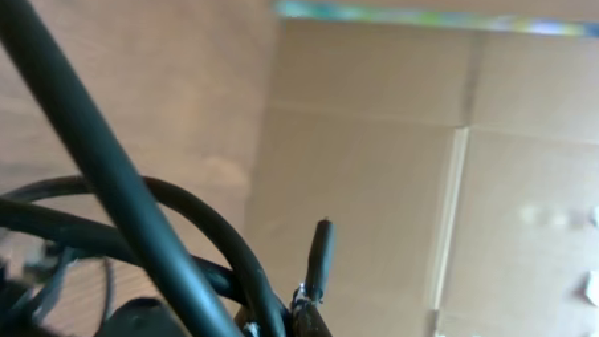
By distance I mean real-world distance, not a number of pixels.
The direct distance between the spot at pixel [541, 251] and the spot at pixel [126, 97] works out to 80 cm.
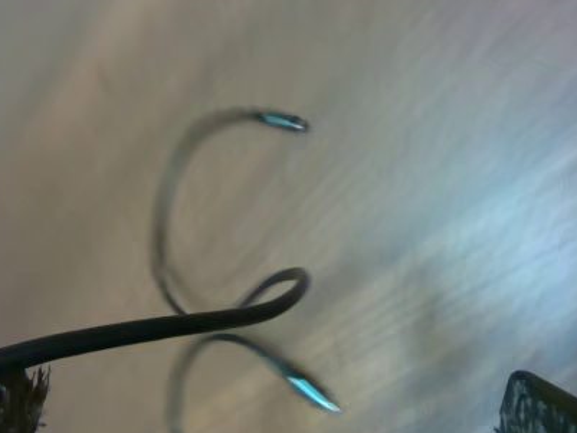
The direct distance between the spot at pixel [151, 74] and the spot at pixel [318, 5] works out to 17 cm.
